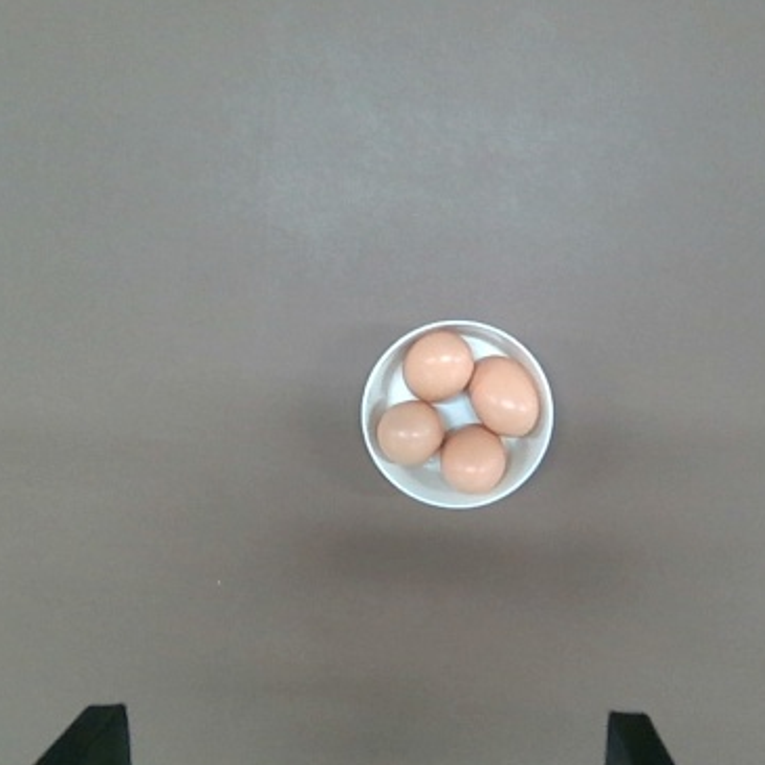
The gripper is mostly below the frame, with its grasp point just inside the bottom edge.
Operator: Looking at this frame, how far are the fingertips from the orange-brown egg seen at (504, 397)? Give it in centimetres.
Robot: 35.6
Operator: i need the depth for the white bowl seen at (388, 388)
Give it in centimetres.
Robot: 53.0
Operator: So is the top egg seen at (439, 361) left of the fingers, or right of them?
Robot: right
Operator: Advance the TCP 72 cm along its approach direction: would it remain short of the top egg seen at (439, 361)? Return a boolean.
Robot: false
